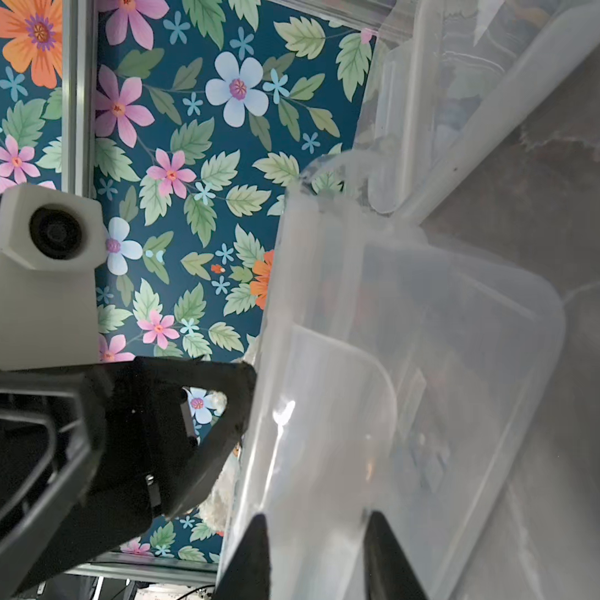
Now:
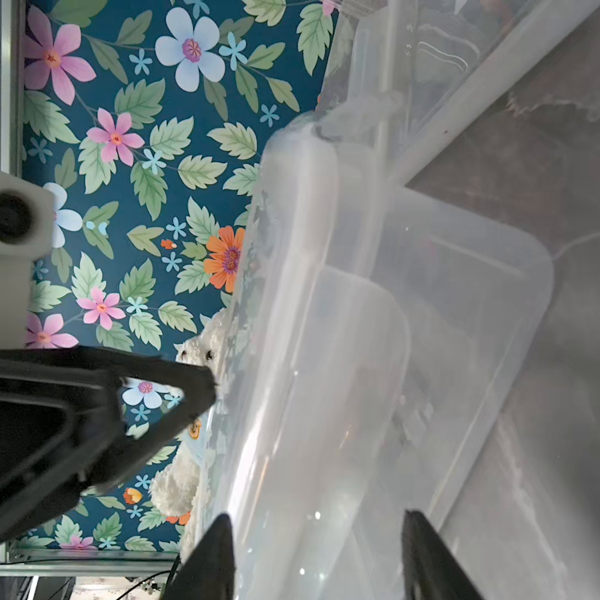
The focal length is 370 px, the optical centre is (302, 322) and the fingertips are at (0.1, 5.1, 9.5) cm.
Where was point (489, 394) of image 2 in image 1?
[501, 447]
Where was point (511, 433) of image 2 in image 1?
[520, 491]
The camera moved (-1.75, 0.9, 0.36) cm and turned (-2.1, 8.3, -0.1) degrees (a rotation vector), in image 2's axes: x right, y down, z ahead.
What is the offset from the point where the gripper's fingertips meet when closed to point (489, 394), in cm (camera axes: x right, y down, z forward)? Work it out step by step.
Match in image 1: (501, 447)
Lens distortion: small
With the camera's turn undone = (501, 447) rotated by (2.1, -8.3, 0.1) degrees = (435, 425)
Disparity in x = 435 − 489 = -54 px
Pixels from centre = 435 − 302 = 133 px
Depth = (focal length × move right − pixels from centre × move ahead) / disparity = (370 × (-1.75) − 133 × 0.36) / (-54) = (-647.5 − 47.88) / (-54) = -695.38 / (-54) = 12.9 cm
Right of the camera ≈ 6.5 cm
Down from the camera ≈ 2.3 cm
From the fingertips = (right, down, depth) − fingertips = (6.5, 2.3, 12.9) − (0.1, 5.1, 9.5) = (6.4, -2.8, 3.4) cm
Would the fingertips close on that exact spot? no
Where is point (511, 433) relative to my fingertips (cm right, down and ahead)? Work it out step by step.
Match in image 1: (520, 491)
Lens distortion: small
With the camera's turn undone = (520, 491) rotated by (2.1, -8.3, 0.1) degrees = (450, 464)
Disparity in x = 450 − 511 = -61 px
Pixels from centre = 450 − 302 = 148 px
Depth = (focal length × move right − pixels from centre × move ahead) / disparity = (370 × (-1.75) − 148 × 0.36) / (-61) = (-647.5 − 53.28) / (-61) = -700.78 / (-61) = 11.5 cm
Right of the camera ≈ 6.5 cm
Down from the camera ≈ 3.2 cm
From the fingertips = (right, down, depth) − fingertips = (6.5, 3.2, 11.5) − (0.1, 5.1, 9.5) = (6.4, -1.9, 2.0) cm
Would the fingertips close on that exact spot? no
